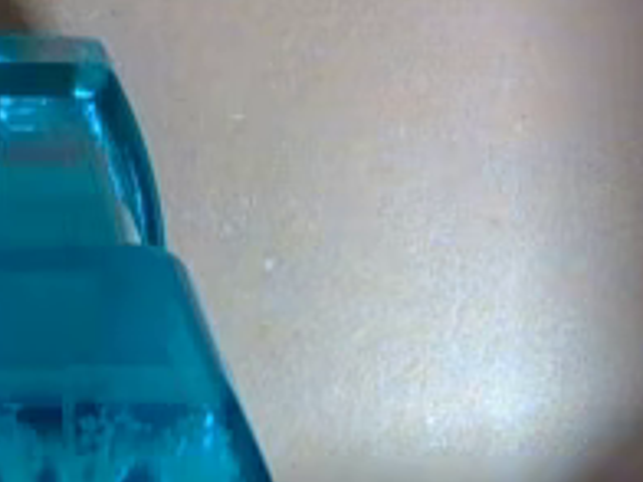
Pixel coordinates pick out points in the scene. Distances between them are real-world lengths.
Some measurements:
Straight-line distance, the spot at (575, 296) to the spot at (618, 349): 14mm.
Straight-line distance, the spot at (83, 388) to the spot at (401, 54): 143mm.
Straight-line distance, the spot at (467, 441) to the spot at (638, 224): 54mm.
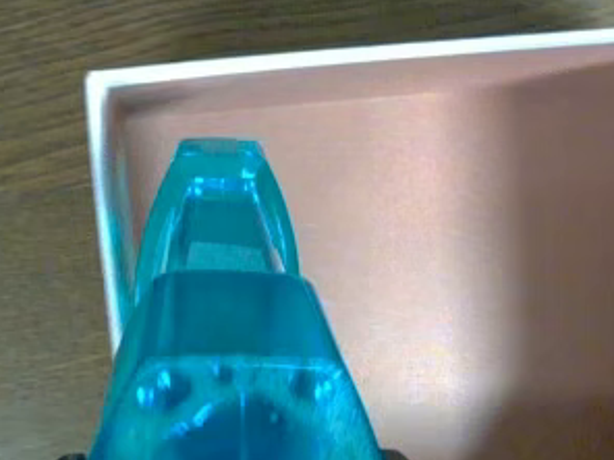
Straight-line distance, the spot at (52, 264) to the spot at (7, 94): 61mm.
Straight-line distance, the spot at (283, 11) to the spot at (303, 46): 14mm.
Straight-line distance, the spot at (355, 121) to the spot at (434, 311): 77mm.
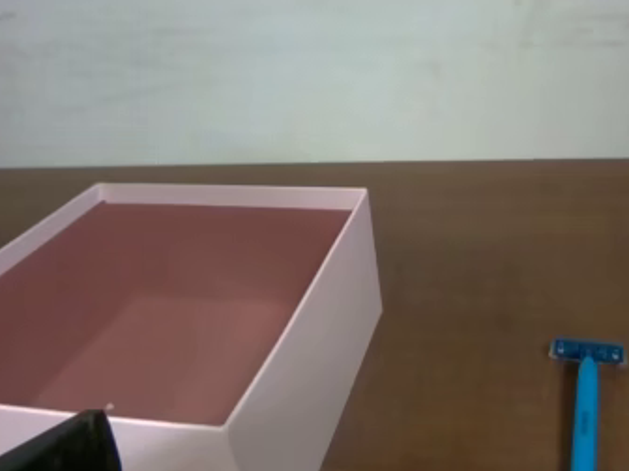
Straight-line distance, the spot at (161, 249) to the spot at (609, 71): 417mm.
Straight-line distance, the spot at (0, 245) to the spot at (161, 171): 177mm.
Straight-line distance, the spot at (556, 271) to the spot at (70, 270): 330mm.
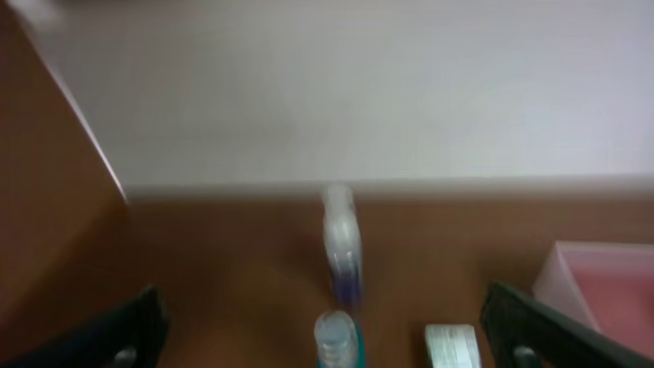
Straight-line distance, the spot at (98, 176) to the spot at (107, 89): 197mm.
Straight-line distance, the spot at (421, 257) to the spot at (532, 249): 174mm.
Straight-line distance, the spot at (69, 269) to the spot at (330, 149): 511mm.
